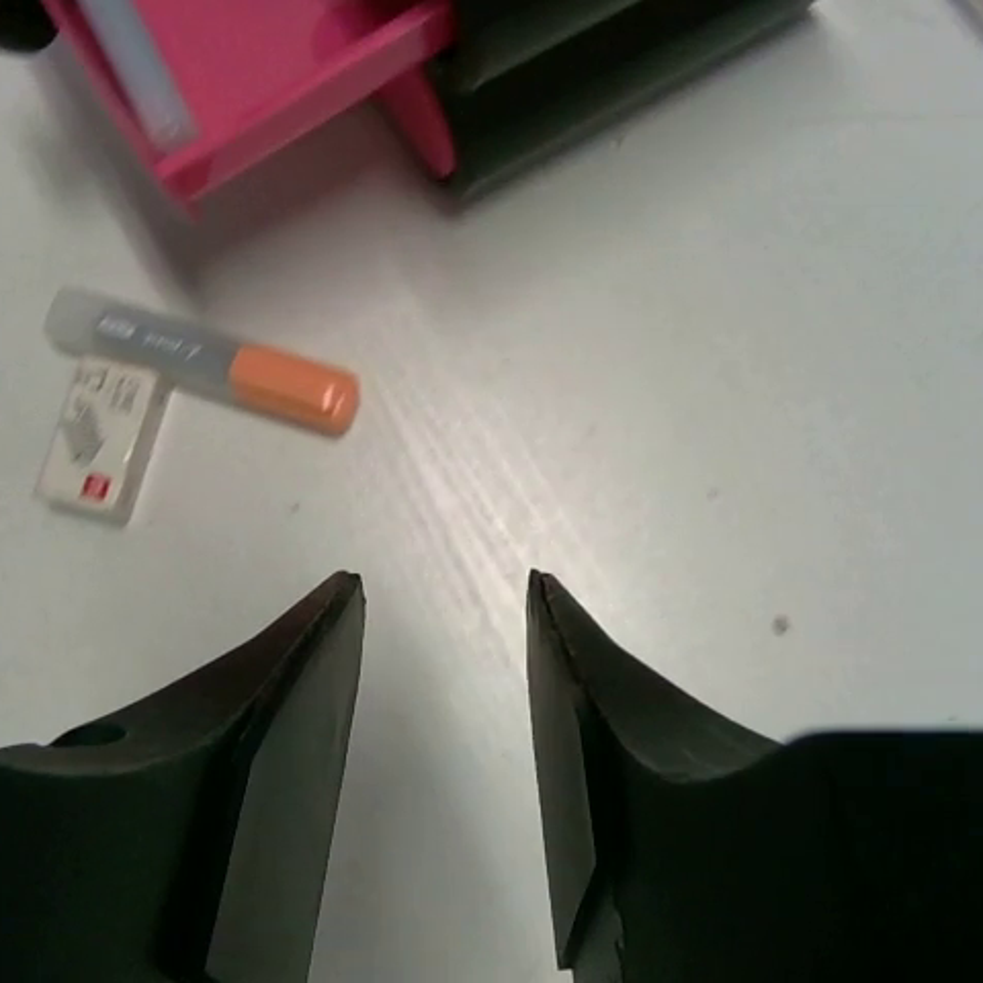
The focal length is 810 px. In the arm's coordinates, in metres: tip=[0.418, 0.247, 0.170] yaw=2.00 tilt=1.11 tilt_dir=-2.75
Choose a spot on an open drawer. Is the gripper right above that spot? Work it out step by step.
Open drawer: pixel (263, 70)
Where the gripper would land: (427, 637)
Offset right in the picture: about -0.058 m
Offset up in the picture: about 0.169 m
Picture right, in the arm's axes = (cos(yaw), sin(yaw)) = (cos(2.00), sin(2.00)) = (-0.416, 0.909)
Picture up, in the arm's axes = (-sin(yaw), cos(yaw)) = (-0.909, -0.416)
Move = offset right * picture right + offset up * picture up = -0.058 * (-0.416, 0.909) + 0.169 * (-0.909, -0.416) = (-0.129, -0.123) m
Target = tip + move = (0.418, 0.247) + (-0.129, -0.123) = (0.289, 0.124) m
Length of the move = sqrt((-0.129)^2 + (-0.123)^2) = 0.178 m
Lined up (within 0.02 m)? 0.178 >= 0.02, so no
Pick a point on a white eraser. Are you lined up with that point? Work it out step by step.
White eraser: pixel (101, 435)
Where the gripper would land: (427, 637)
Offset right in the picture: about -0.119 m
Offset up in the picture: about 0.069 m
Picture right, in the arm's axes = (cos(yaw), sin(yaw)) = (cos(2.00), sin(2.00)) = (-0.416, 0.909)
Picture up, in the arm's axes = (-sin(yaw), cos(yaw)) = (-0.909, -0.416)
Move = offset right * picture right + offset up * picture up = -0.119 * (-0.416, 0.909) + 0.069 * (-0.909, -0.416) = (-0.013, -0.137) m
Target = tip + move = (0.418, 0.247) + (-0.013, -0.137) = (0.405, 0.110) m
Length of the move = sqrt((-0.013)^2 + (-0.137)^2) = 0.138 m
Lined up (within 0.02 m)? 0.138 >= 0.02, so no
